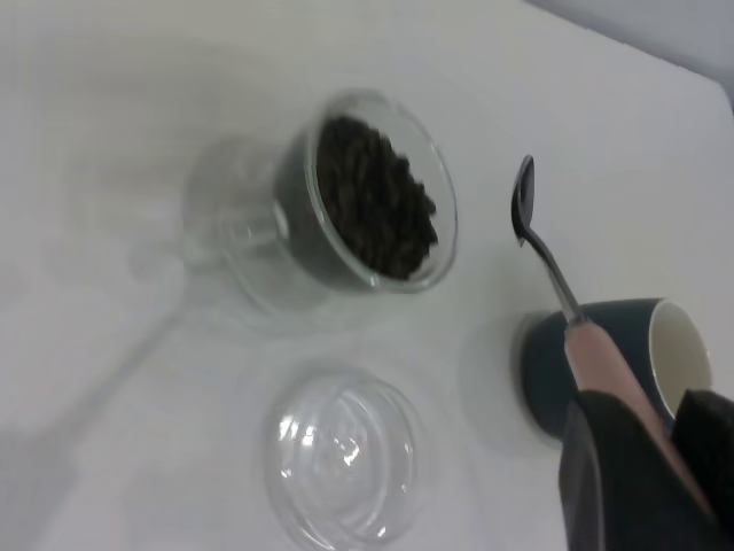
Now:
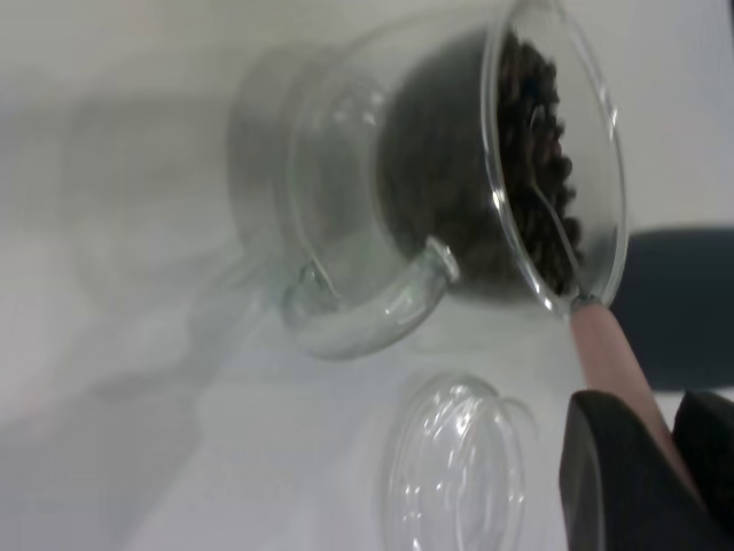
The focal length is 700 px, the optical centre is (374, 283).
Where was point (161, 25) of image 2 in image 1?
[152, 100]
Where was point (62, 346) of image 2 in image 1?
[49, 262]
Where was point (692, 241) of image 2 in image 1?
[619, 306]
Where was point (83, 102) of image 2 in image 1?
[91, 133]
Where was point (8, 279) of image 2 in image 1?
[24, 217]
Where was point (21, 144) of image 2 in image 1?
[47, 148]
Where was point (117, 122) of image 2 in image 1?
[112, 147]
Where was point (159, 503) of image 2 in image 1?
[96, 376]
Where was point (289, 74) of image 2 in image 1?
[246, 140]
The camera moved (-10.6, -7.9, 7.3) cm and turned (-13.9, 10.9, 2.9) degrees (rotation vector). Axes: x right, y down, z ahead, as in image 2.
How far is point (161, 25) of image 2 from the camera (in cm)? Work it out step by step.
Same point in image 1: (152, 100)
Lens distortion: small
Corrected for the turn = (152, 100) rotated by (13.9, -10.9, -2.9) degrees = (-56, -108)
Disparity in x = -56 - 161 = -217 px
Pixels from centre = -56 - 374 = -430 px
Depth = (focal length * move right - pixels from centre * move ahead) / disparity = (700 * (-10.6) - (-430) * 7.3) / (-217) = (-7420 - (-3139)) / (-217) = -4281 / (-217) = 19.7 cm
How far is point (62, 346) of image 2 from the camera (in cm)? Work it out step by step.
Same point in image 1: (49, 262)
Lens distortion: small
Corrected for the turn = (49, 262) rotated by (13.9, -10.9, -2.9) degrees = (-154, 97)
Disparity in y = 97 - 346 = -249 px
Pixels from centre = 97 - 283 = -186 px
Depth = (focal length * move down - pixels from centre * move ahead) / disparity = (700 * (-7.9) - (-186) * 7.3) / (-249) = (-5530 - (-1357.8)) / (-249) = -4172.2 / (-249) = 16.8 cm
